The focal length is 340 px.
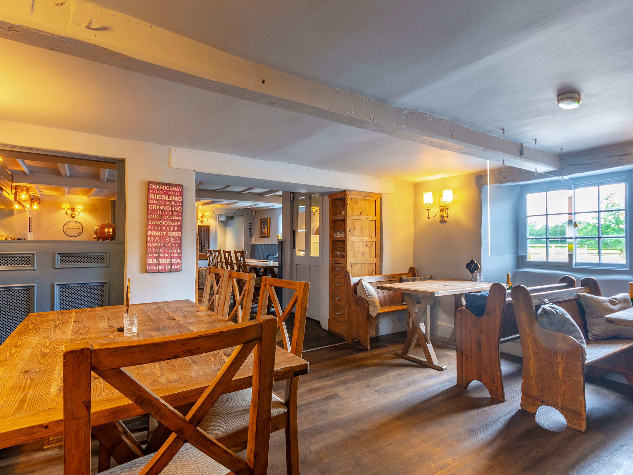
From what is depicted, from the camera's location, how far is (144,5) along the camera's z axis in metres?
1.38

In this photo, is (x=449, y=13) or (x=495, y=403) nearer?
(x=449, y=13)

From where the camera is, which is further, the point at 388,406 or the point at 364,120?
the point at 388,406

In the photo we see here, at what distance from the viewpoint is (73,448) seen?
26.2 inches

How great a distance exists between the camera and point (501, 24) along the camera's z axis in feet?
4.91

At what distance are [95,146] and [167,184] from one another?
655 mm

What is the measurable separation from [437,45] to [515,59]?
467mm

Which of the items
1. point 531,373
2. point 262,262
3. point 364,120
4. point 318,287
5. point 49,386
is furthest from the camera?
point 262,262

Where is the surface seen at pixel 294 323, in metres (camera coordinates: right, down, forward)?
(-0.10, 0.39, 1.56)

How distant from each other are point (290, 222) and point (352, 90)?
3912 millimetres

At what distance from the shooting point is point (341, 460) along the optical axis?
6.43 ft

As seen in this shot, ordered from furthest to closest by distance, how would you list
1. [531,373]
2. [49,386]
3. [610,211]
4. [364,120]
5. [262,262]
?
[262,262] → [610,211] → [531,373] → [364,120] → [49,386]

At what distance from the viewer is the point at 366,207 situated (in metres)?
4.87

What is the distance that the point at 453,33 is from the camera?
61.1 inches

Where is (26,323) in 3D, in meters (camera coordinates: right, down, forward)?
(-1.61, 0.48, 1.87)

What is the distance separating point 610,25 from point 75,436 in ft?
7.71

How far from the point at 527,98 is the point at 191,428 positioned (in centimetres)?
260

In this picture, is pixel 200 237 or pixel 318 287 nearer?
pixel 318 287

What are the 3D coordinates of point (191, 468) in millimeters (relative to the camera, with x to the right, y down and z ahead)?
(-382, 704, 1032)

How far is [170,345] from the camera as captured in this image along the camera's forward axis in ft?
2.39

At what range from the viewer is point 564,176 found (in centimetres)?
379

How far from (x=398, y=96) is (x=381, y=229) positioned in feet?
9.51

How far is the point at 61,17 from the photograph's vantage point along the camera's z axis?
51.8 inches
